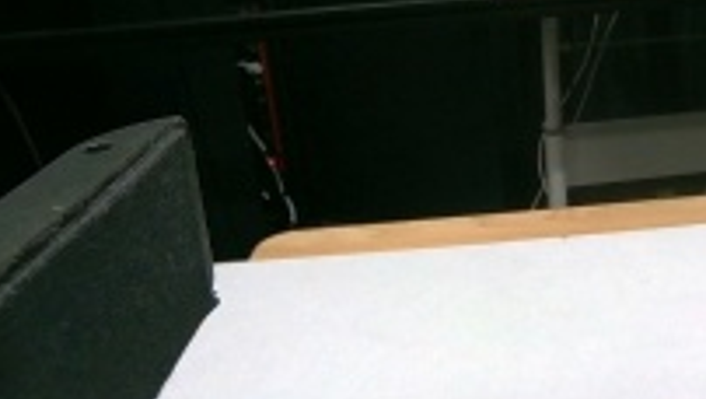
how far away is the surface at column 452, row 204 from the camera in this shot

about 2.28 m

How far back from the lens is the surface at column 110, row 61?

about 1.49 m

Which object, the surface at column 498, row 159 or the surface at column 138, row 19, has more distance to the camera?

the surface at column 498, row 159

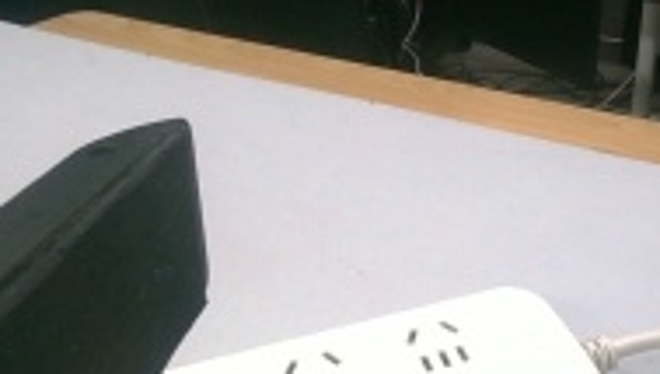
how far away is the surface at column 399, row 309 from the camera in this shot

about 0.34 m

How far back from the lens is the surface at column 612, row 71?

about 2.18 m

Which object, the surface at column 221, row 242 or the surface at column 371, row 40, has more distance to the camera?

the surface at column 371, row 40

